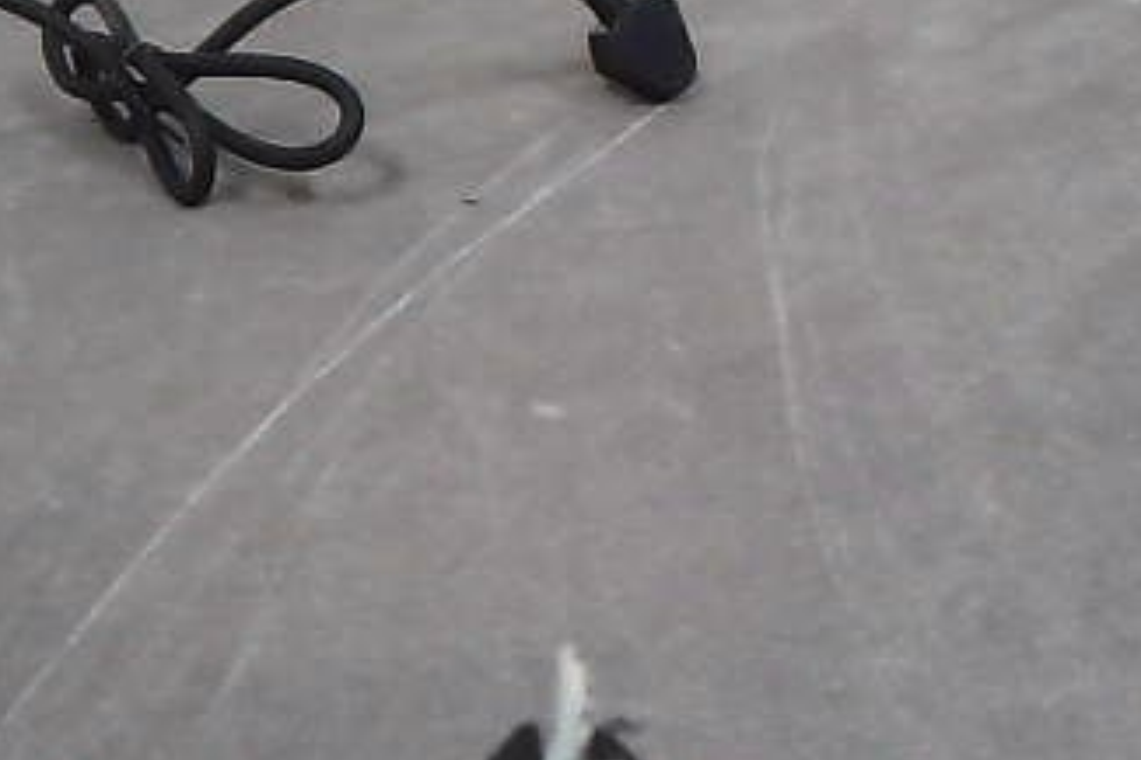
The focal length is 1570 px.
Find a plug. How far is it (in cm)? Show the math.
Position in the image: (645, 50)
Opposite edges: (616, 14), (688, 86)
Apparent size = √((688 − 616)² + (86 − 14)²) = 102 px
Physical size ≈ 3.5 cm
Depth = focal length × physical size / apparent size = 1570 × 3.5 / 102 = 53.9 cm
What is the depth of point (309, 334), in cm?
42.5
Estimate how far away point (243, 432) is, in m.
0.385
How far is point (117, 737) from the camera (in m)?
0.298
